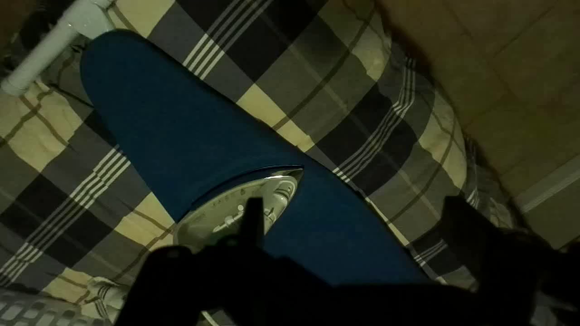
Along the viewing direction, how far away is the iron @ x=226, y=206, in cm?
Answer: 55.2 cm
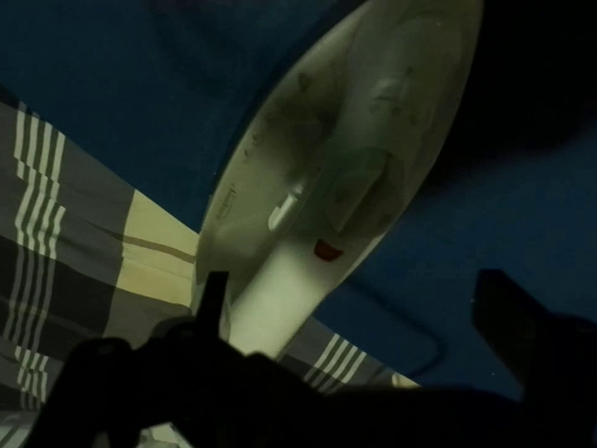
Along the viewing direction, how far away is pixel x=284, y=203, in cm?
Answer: 26.4 cm
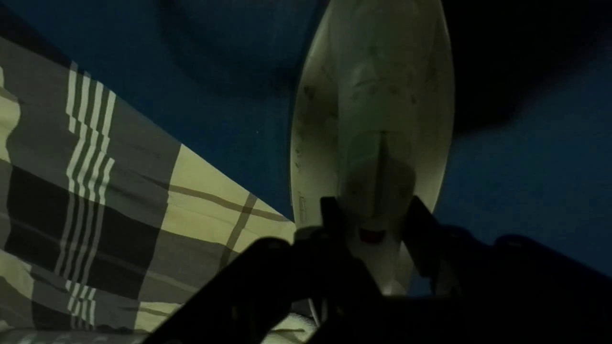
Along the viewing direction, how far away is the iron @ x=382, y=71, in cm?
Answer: 13.2 cm
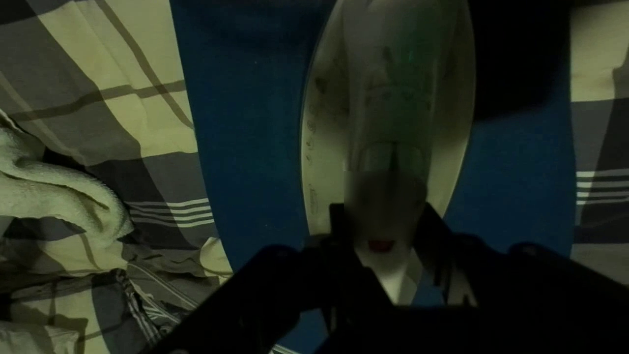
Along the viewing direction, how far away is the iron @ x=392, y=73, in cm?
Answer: 13.6 cm
